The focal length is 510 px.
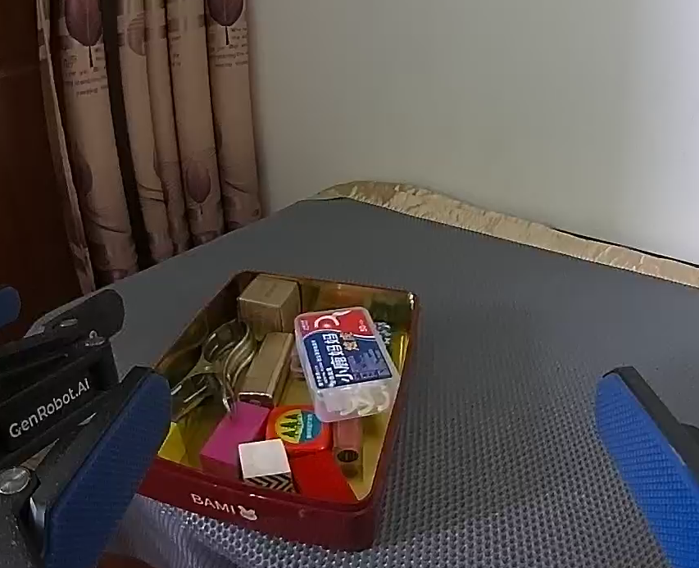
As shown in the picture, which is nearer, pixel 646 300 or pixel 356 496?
pixel 356 496

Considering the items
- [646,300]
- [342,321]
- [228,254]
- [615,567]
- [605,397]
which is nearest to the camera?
[605,397]

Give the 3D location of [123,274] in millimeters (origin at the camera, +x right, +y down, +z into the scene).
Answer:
(-411, -9, 855)

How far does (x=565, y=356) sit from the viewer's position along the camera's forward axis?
42.8 cm

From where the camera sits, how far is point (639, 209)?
0.59 m

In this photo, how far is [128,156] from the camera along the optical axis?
0.81m

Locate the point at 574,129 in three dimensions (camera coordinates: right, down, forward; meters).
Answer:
(0.301, -0.202, 0.604)

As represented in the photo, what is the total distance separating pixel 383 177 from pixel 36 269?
690mm

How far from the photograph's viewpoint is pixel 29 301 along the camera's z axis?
0.86 meters

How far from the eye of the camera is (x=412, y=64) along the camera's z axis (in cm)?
71.1

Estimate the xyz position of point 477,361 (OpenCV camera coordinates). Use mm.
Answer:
(112, 70, 434)

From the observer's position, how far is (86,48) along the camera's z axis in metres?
0.66

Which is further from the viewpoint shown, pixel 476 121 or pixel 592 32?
pixel 476 121

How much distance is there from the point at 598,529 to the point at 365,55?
2.388 ft

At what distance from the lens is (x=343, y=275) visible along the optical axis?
0.58m

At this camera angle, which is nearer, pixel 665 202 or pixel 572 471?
pixel 572 471

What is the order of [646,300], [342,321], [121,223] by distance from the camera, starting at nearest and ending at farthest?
1. [342,321]
2. [646,300]
3. [121,223]

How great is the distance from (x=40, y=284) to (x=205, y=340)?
26.67 inches

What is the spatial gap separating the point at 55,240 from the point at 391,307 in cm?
74.4

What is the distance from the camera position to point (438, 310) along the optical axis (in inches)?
20.03

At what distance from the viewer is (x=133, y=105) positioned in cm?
77.0

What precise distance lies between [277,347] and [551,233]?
426 millimetres

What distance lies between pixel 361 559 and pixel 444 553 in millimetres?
49
